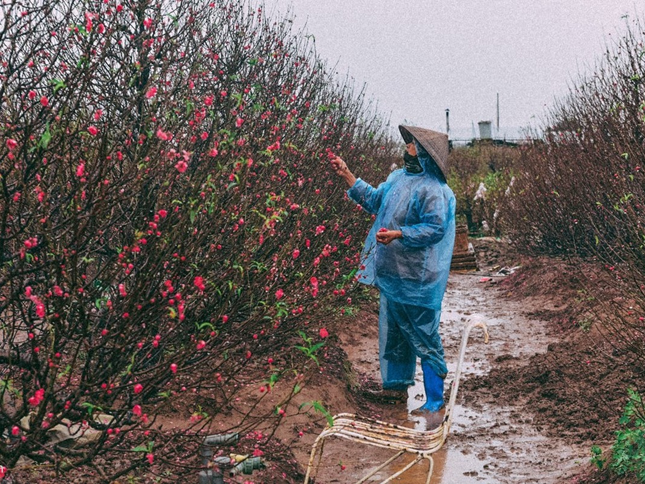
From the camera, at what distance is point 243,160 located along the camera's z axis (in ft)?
12.7

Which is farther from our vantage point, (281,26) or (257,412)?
(281,26)

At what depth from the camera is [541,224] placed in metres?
14.5

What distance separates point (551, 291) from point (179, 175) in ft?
30.5

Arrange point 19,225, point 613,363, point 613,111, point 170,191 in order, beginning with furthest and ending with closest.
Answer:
point 613,111 → point 613,363 → point 170,191 → point 19,225

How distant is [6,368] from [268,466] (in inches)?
62.3

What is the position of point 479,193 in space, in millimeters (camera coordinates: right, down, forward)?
(4283, -1315, 21503)

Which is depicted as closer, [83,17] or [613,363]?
[83,17]

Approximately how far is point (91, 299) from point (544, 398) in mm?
4656

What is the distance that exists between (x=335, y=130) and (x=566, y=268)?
16.0 feet

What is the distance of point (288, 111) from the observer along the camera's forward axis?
335 inches

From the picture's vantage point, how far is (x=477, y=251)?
19.1 metres

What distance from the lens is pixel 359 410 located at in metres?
6.58

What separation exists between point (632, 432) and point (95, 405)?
2.99 meters

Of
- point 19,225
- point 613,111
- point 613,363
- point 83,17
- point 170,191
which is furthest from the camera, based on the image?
point 613,111

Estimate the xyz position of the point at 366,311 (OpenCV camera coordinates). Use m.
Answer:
(0.61, 0.97, 10.92)

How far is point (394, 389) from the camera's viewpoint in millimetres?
6610

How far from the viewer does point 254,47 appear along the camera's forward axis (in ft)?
31.4

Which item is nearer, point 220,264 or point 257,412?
point 220,264

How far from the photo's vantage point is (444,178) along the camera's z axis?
20.3ft

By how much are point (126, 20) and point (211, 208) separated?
148 inches

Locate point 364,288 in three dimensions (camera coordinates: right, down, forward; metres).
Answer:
(0.59, 0.65, 10.86)

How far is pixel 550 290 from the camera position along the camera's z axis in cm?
1232
